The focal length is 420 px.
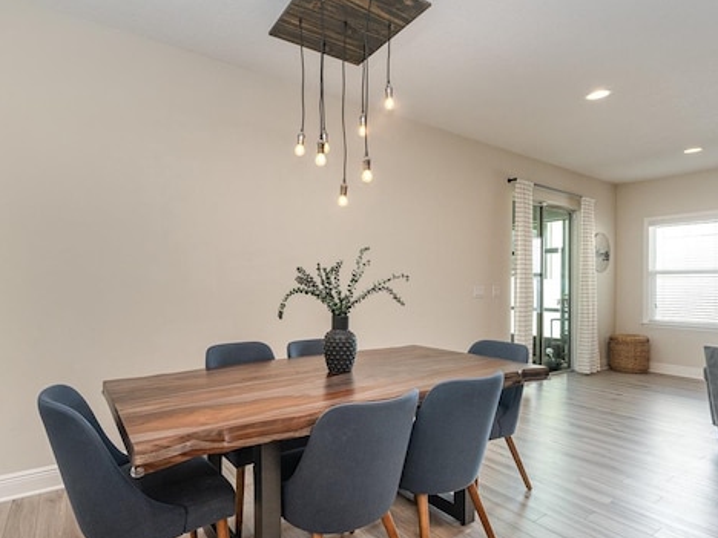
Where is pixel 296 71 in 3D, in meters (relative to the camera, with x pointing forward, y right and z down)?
(3.18, -0.49, -1.49)

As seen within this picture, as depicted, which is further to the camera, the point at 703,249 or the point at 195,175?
the point at 703,249

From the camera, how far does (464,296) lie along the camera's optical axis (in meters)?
4.63

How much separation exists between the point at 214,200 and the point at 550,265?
4.86 m

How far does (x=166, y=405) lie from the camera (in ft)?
4.59

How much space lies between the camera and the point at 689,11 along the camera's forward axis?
266 cm

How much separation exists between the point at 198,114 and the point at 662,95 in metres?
3.74

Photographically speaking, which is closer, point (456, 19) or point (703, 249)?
point (456, 19)

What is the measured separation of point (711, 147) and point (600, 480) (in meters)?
4.36

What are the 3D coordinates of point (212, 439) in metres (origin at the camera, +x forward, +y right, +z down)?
(1.17, -0.44, 0.50)

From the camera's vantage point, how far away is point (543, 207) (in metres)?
5.88

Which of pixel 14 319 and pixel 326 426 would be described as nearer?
pixel 326 426

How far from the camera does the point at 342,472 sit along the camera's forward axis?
132cm

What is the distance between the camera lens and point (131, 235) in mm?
2544

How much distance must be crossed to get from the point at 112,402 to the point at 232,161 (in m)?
2.03

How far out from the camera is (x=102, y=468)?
1148mm

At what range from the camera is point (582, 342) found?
6045 mm

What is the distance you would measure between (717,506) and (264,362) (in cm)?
261

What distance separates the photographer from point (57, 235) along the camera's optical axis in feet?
7.51

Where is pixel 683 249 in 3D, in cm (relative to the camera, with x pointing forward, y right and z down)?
(636, 448, -26)

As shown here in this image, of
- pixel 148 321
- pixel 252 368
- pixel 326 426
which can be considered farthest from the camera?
pixel 148 321

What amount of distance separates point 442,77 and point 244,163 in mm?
1662

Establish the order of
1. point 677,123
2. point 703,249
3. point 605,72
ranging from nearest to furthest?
point 605,72, point 677,123, point 703,249
